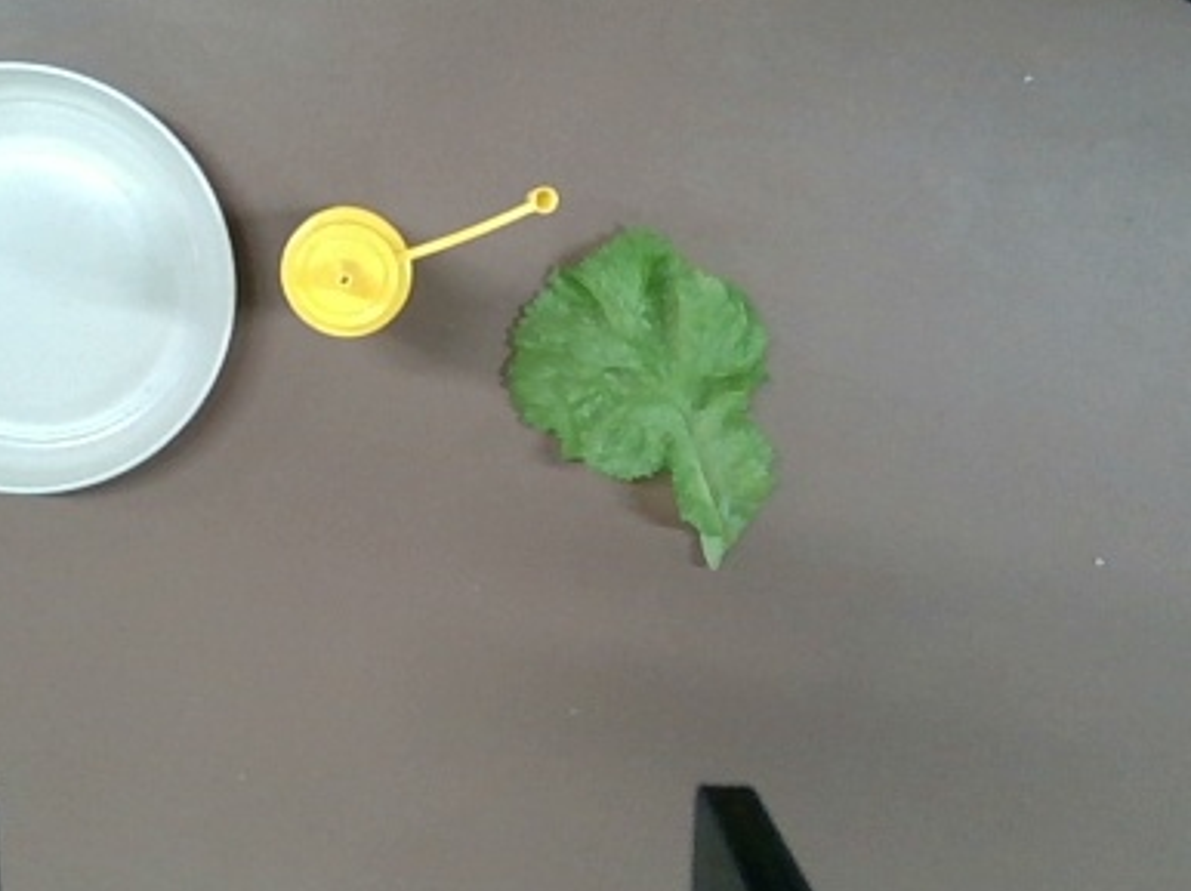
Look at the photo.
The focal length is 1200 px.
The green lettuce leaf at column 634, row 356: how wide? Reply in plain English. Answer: 14.3 cm or so.
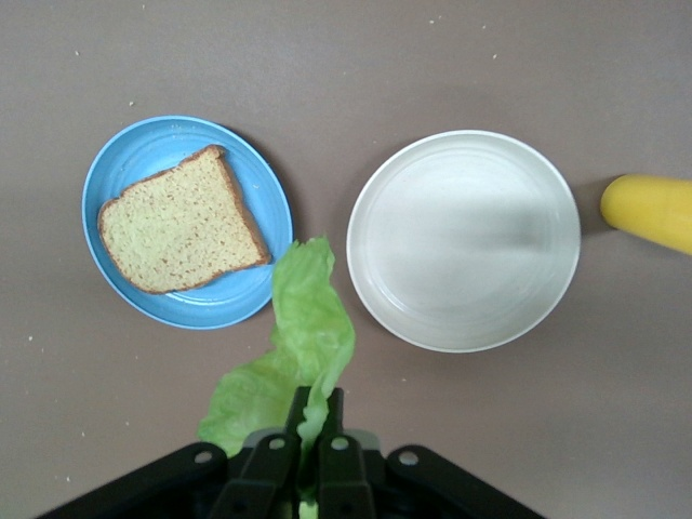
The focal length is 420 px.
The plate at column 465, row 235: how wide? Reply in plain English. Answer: 19.8 cm or so.
